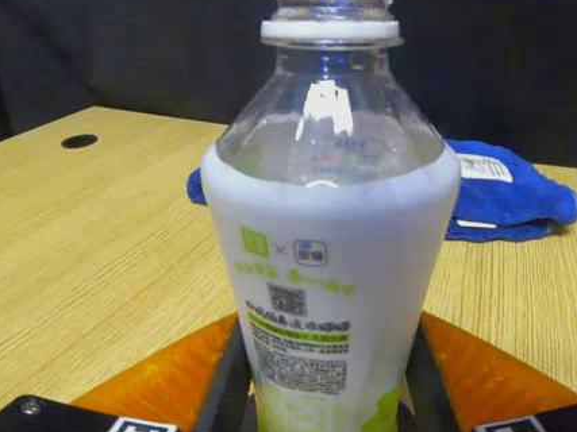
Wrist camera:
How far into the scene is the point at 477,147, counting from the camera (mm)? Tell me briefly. The distance between the lens and the point at 477,147 is 370 millimeters.
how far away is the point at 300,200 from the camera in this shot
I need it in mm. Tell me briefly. Seen from the camera, the point at 300,200 lies at a depth of 79 millimeters.
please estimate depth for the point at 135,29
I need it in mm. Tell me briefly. Along the camera's viewing axis, the point at 135,29 is 511 millimeters out.
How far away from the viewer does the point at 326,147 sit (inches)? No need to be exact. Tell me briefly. The distance between the lens and the point at 326,147 is 3 inches.
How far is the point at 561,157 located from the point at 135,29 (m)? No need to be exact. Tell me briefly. The point at 561,157 and the point at 135,29 sit about 0.55 meters from each other.
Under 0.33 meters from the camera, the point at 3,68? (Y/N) N
